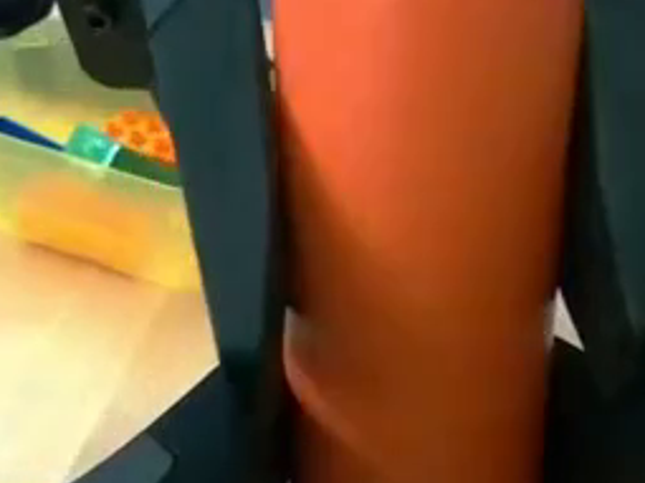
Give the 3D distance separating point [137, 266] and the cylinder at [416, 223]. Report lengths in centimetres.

34.1 centimetres

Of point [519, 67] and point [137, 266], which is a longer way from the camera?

Point [137, 266]

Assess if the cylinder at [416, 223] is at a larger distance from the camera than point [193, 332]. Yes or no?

No

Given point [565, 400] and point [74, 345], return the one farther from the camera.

Point [74, 345]

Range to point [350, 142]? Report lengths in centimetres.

7.3 centimetres

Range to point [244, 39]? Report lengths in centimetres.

8.0 centimetres

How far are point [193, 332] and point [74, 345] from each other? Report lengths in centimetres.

5.3 centimetres

